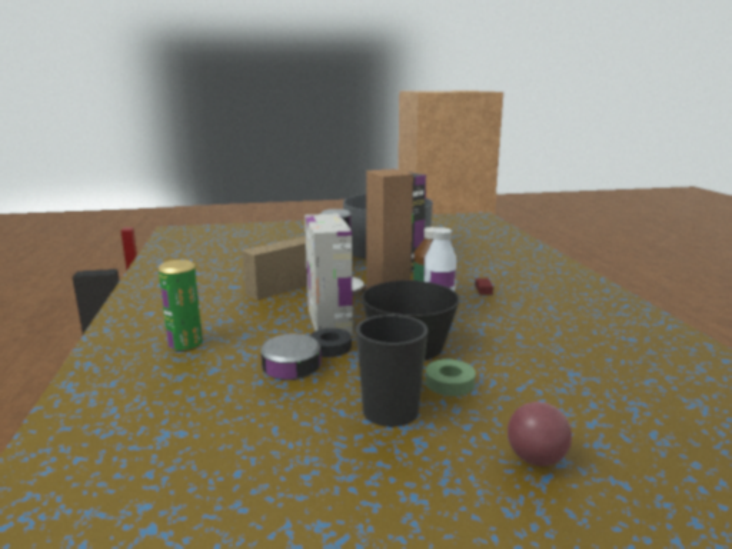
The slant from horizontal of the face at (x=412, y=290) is 76°.
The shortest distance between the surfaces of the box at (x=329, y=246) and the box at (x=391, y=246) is 66 millimeters.
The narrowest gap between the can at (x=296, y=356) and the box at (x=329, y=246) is 59 millimeters.
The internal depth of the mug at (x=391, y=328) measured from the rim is 109 millimeters.
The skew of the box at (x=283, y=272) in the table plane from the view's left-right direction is 42°.
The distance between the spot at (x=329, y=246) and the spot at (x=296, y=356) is 185 millimeters.
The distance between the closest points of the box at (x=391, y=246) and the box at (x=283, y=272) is 129 millimeters.
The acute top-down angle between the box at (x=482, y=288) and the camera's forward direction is 1°.
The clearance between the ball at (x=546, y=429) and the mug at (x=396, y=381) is 112 millimeters.
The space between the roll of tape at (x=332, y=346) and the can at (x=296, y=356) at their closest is 7 millimeters.
